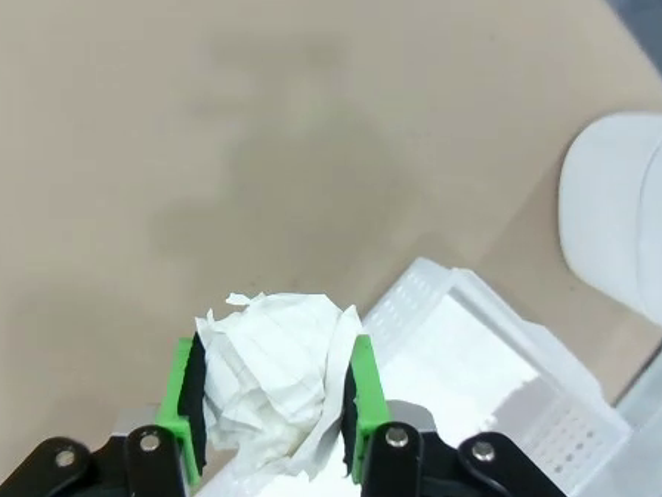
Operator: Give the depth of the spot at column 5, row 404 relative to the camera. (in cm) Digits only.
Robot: 33.3
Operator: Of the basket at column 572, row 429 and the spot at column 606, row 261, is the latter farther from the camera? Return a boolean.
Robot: False
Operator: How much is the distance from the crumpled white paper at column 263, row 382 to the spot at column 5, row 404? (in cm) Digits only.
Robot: 31.0
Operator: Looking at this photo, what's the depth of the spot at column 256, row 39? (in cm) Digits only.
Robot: 30.5
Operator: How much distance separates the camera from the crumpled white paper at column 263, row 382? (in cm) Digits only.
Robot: 13.2
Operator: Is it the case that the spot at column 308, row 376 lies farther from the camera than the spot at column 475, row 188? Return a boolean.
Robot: False
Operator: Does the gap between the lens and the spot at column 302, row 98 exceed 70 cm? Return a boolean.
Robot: False
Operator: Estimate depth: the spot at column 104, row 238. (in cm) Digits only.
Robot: 31.8
